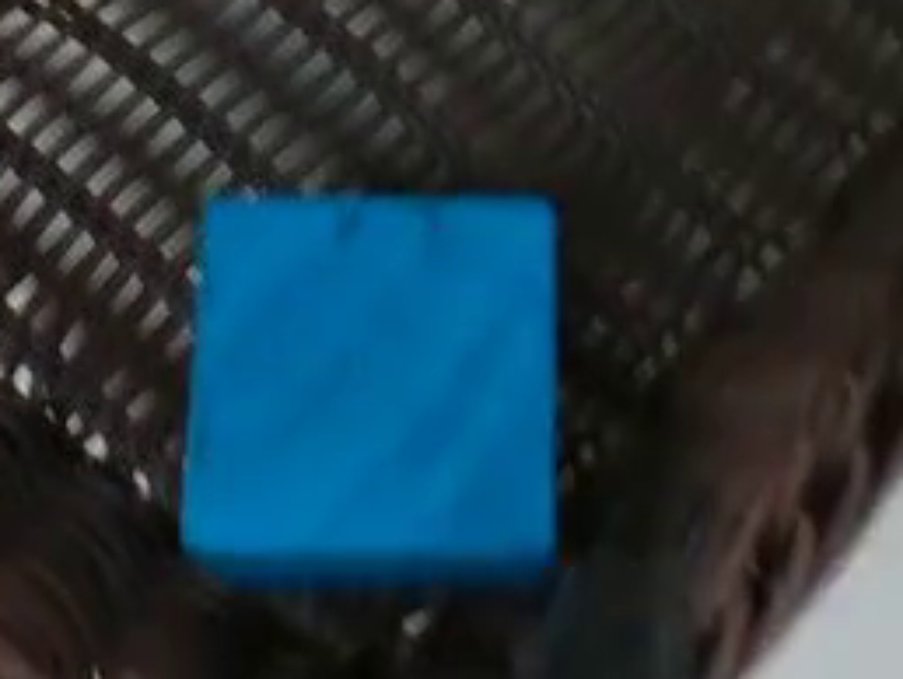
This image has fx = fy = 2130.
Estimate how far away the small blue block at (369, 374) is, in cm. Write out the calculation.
Real size: about 5.7 cm
Edges: (369, 197), (369, 582)
Size in pixels = 582 - 197 = 385 px
Distance = focal length * real size / size in pixels = 2130 * 5.7 / 385 = 31.5 cm
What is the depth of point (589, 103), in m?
0.42
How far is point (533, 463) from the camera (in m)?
0.31
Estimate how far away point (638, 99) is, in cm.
42.0
